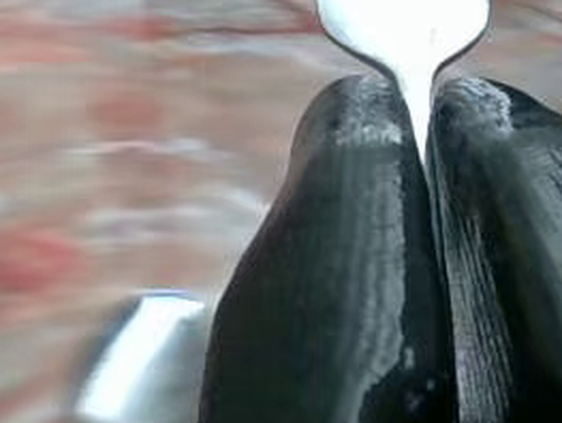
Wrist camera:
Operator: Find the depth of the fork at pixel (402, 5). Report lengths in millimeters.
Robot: About 109 millimeters
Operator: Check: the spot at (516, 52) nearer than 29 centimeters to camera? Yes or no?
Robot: No
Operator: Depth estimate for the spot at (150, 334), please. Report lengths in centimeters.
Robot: About 23.1 centimeters
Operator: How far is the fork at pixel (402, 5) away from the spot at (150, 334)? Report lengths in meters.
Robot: About 0.145 meters
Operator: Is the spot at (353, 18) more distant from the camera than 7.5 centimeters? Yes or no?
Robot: Yes
